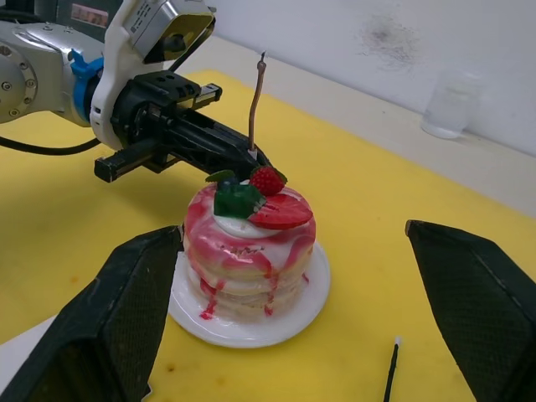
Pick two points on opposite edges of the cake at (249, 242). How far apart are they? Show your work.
Physical size: about 8.3 cm
Edges: (249, 180), (249, 319)
Size in the image = 319 - 180 = 139 px
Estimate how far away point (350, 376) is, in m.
0.20
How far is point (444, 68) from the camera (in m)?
0.57
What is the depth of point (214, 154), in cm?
20.8
